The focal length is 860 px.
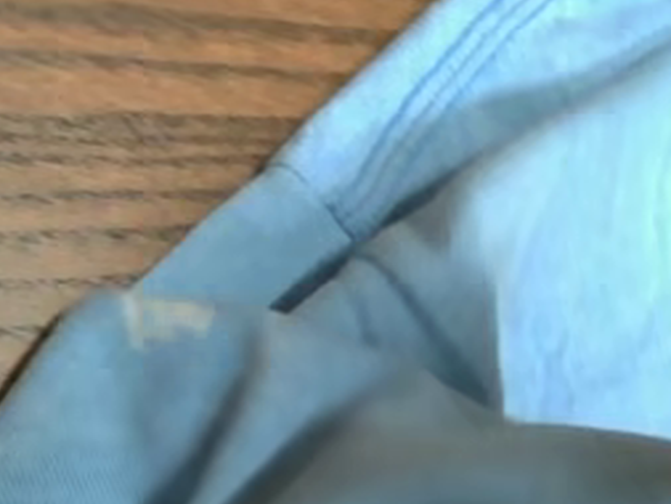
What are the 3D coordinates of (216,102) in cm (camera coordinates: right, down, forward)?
(-2.3, -2.8, 16.7)

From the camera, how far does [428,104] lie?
19.1cm

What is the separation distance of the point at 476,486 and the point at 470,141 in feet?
0.344

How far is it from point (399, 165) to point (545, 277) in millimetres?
44

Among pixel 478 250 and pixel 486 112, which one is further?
pixel 486 112

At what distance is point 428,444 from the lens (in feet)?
0.382

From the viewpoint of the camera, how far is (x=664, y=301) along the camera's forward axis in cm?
22.5

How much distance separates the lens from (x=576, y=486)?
99 millimetres

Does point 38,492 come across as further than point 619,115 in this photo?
No

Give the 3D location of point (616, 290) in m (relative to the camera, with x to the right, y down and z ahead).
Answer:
(0.069, 0.010, 0.215)

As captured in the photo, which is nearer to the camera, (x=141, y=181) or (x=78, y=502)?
(x=78, y=502)

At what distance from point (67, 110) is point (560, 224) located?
111 mm

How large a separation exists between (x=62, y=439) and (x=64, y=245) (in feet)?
0.112

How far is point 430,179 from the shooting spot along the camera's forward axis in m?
0.185

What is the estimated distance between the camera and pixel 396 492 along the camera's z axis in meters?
0.111

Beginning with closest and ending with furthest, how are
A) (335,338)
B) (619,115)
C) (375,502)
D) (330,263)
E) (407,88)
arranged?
(375,502)
(335,338)
(330,263)
(407,88)
(619,115)

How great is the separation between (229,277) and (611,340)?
0.103 metres

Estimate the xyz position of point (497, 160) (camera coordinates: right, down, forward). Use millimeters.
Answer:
(33, -18, 178)

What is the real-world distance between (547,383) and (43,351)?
0.367ft

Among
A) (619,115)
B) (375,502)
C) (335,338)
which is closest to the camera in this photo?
(375,502)

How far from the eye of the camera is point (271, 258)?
15.8 centimetres

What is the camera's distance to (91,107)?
0.500ft

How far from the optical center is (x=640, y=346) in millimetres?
214
